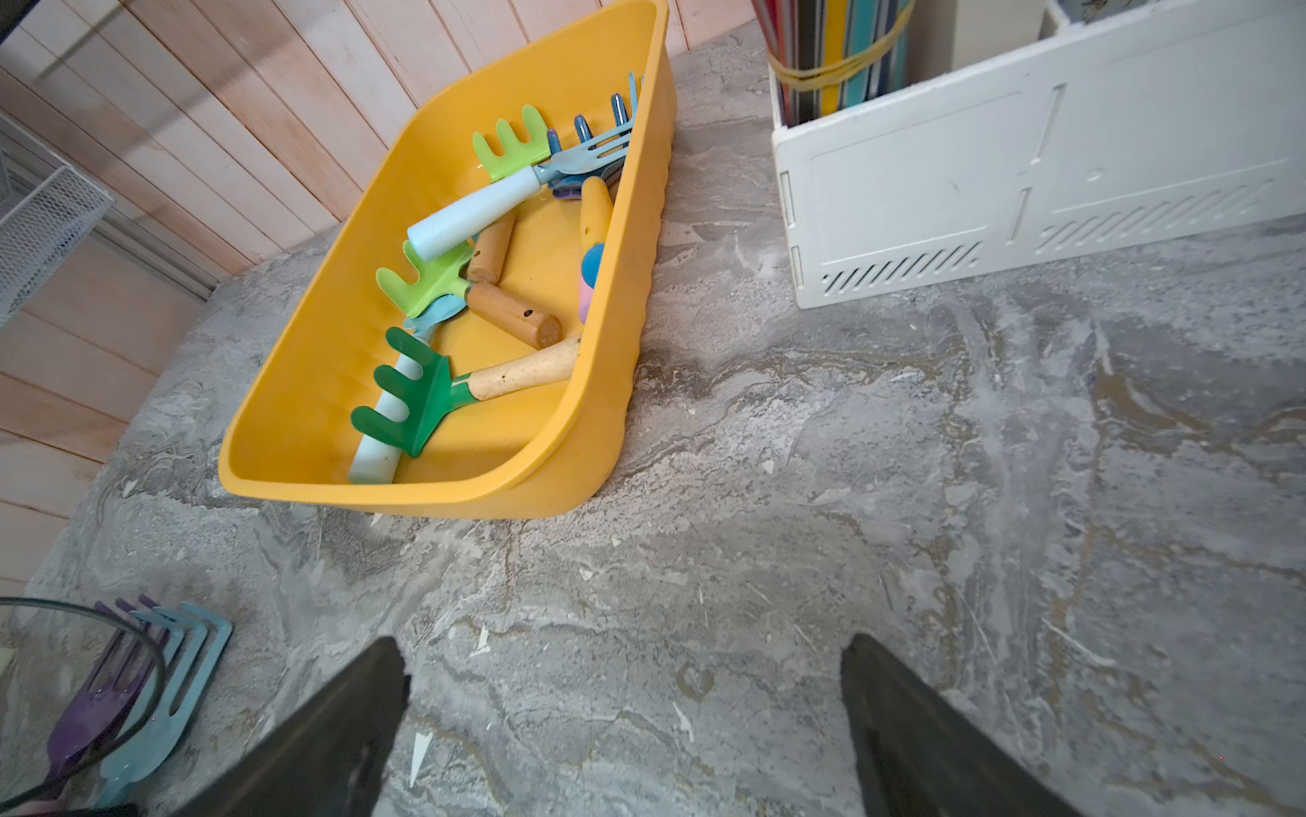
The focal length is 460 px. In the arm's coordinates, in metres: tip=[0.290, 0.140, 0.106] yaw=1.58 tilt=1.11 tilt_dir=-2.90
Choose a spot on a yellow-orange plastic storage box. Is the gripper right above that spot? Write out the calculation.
Yellow-orange plastic storage box: at (564, 423)
Going straight down, the gripper lands at: (741, 696)
Error right in the image: about -0.037 m
Error up in the image: about 0.076 m
Image right, in the arm's axes = (cos(yaw), sin(yaw)) = (cos(1.58), sin(1.58)) = (-0.009, 1.000)
Image up, in the arm's axes = (-sin(yaw), cos(yaw)) = (-1.000, -0.009)
Move = error right * image right + error up * image up = -0.037 * (-0.009, 1.000) + 0.076 * (-1.000, -0.009) = (-0.076, -0.038) m
Goal = tip + move = (0.290, 0.140) + (-0.076, -0.038) = (0.214, 0.102) m
Distance to move = sqrt((-0.076)^2 + (-0.038)^2) = 0.085 m
Lined up (within 0.02 m)? 0.085 >= 0.02, so no
